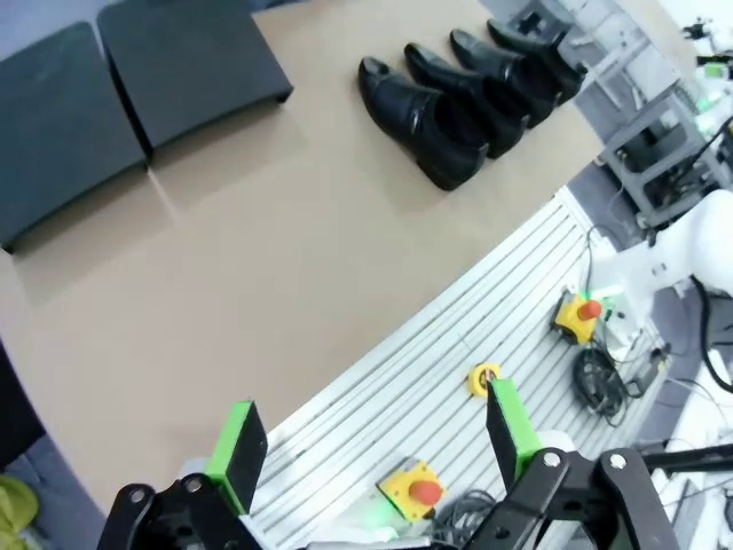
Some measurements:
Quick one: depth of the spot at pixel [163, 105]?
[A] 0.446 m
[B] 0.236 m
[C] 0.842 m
[A] 0.446 m
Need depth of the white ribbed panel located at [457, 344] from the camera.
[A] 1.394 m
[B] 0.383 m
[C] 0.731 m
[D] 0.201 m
[C] 0.731 m
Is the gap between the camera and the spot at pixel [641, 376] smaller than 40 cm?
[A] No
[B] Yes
[A] No
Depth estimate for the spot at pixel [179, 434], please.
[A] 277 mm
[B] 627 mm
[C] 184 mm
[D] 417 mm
[D] 417 mm
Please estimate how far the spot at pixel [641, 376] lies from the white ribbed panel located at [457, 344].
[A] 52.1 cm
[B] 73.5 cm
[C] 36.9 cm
[A] 52.1 cm
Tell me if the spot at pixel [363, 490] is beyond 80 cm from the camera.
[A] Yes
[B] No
[B] No
